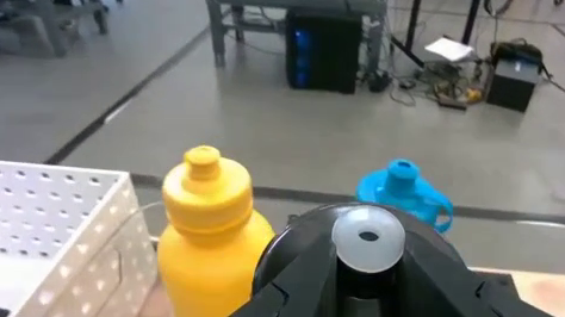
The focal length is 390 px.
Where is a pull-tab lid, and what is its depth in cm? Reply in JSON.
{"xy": [208, 192], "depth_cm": 20.7}
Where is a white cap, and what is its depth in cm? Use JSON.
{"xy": [368, 230], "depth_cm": 10.1}
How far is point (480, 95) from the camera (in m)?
2.776
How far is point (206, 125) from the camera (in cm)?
225.1
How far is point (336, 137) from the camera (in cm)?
225.9
